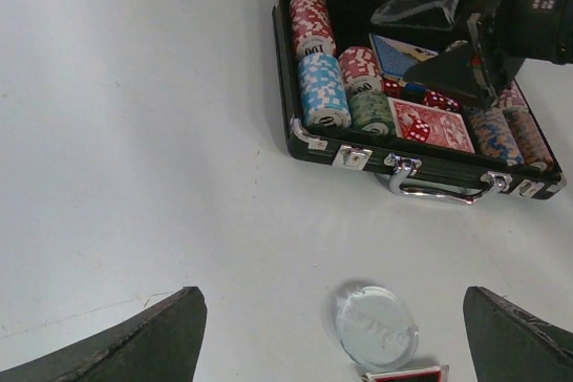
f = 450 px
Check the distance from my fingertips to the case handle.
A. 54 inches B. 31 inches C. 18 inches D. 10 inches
D.

